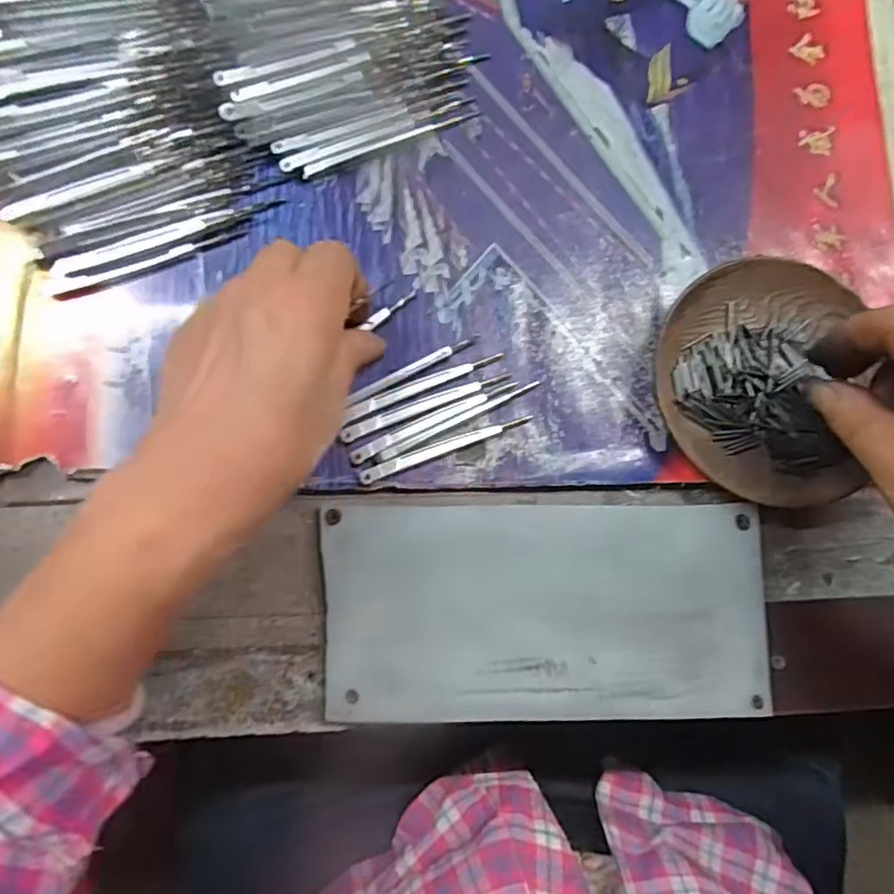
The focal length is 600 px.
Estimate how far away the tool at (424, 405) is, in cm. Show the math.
Edge pixels: (340, 439), (507, 374)
True span across the view ~ 8.5 cm
Span in the image = sqrt((507 - 340)**2 + (439 - 374)**2) = 179 px
Depth = focal length * true span / span in the image = 600 * 8.5 / 179 = 28.5 cm
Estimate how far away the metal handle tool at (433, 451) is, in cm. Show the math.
Edge pixels: (358, 481), (528, 416)
True span across the view ~ 8.6 cm
Span in the image = sqrt((528 - 358)**2 + (481 - 416)**2) = 182 px
Depth = focal length * true span / span in the image = 600 * 8.6 / 182 = 28.4 cm
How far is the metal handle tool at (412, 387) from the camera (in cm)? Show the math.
Edge pixels: (343, 421), (500, 353)
True span across the view ~ 8.2 cm
Span in the image = sqrt((500 - 343)**2 + (421 - 353)**2) = 171 px
Depth = focal length * true span / span in the image = 600 * 8.2 / 171 = 28.8 cm
